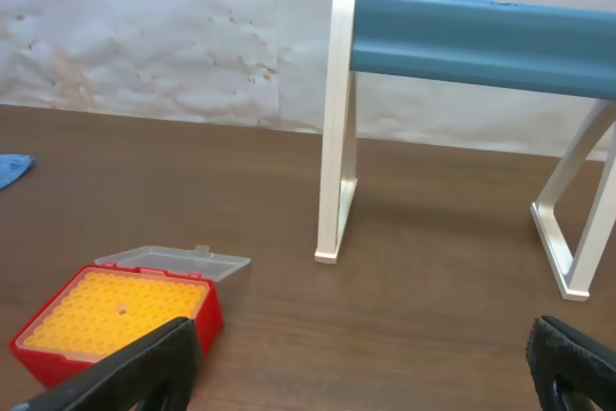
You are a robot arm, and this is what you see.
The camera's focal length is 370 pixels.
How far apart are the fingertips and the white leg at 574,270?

The white leg at 574,270 sits 39.1 centimetres from the gripper's fingertips.

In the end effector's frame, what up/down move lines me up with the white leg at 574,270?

For the arm to point straight at the white leg at 574,270, its up/down shift in the gripper's own frame is 18.1 centimetres down.

